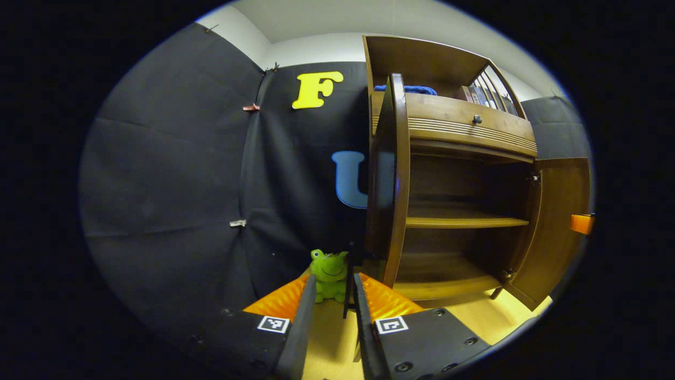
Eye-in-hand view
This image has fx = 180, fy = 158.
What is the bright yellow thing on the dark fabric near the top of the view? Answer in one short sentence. It is a yellow letter F.
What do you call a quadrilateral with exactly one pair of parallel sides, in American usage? A trapezoid
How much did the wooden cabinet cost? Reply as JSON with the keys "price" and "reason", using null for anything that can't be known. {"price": null, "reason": "The photo does not show what the cabinet cost."}
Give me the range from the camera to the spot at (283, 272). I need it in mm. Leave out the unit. 909
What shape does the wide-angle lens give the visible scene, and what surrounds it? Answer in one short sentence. The scene appears as a rounded, oval-like view surrounded by black.
